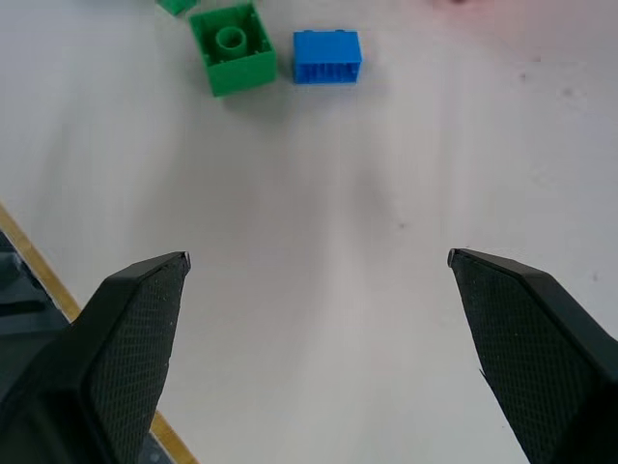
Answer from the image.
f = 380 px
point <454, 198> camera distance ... 19.0 centimeters
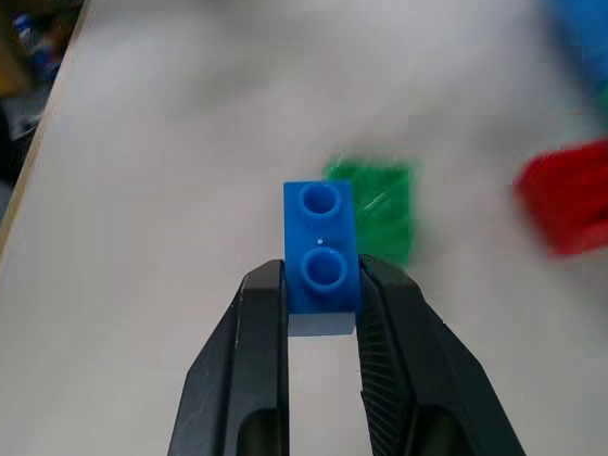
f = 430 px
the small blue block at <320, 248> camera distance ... 9.0 centimeters
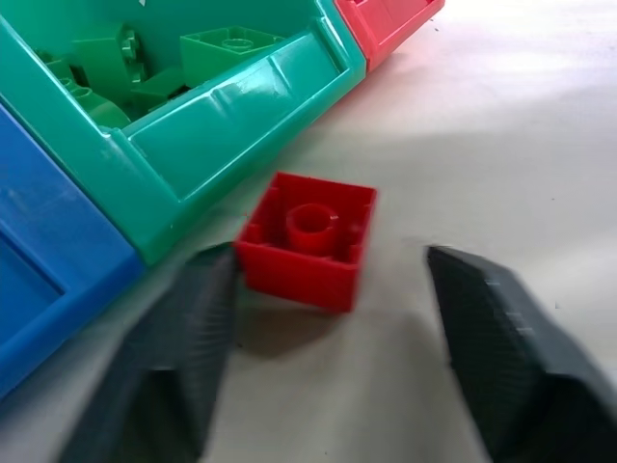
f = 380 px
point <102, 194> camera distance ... 8.6 centimeters
